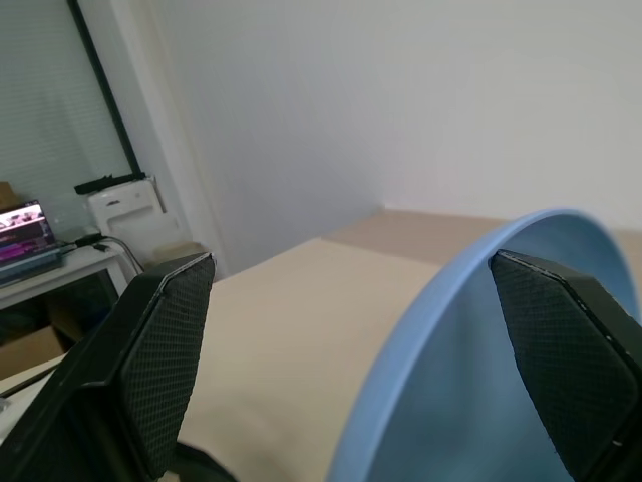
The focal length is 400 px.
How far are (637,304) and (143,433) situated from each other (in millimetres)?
147

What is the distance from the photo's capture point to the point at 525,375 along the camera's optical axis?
8.6cm

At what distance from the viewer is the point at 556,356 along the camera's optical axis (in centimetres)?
7.4

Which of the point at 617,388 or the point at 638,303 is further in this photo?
the point at 638,303

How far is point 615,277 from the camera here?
0.13m

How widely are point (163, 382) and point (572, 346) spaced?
0.237ft

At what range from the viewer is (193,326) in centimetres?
8.4

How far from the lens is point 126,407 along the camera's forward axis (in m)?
0.06

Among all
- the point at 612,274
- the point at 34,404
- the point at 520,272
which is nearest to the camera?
the point at 34,404

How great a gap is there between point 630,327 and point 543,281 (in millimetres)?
17

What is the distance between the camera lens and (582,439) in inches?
2.64

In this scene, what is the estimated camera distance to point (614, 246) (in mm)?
125

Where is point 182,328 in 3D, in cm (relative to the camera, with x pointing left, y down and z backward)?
(2.6, 1.7, -7.8)

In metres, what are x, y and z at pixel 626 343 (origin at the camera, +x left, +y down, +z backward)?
(-0.048, 0.016, -0.060)

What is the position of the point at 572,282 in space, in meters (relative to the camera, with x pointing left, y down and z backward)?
(-0.048, 0.008, -0.073)

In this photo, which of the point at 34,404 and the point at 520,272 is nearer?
the point at 34,404

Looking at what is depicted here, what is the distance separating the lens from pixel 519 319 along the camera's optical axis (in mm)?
89

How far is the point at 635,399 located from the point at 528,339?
28mm

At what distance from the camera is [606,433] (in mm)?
62

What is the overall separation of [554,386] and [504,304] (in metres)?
0.03

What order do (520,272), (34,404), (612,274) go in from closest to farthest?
(34,404), (520,272), (612,274)
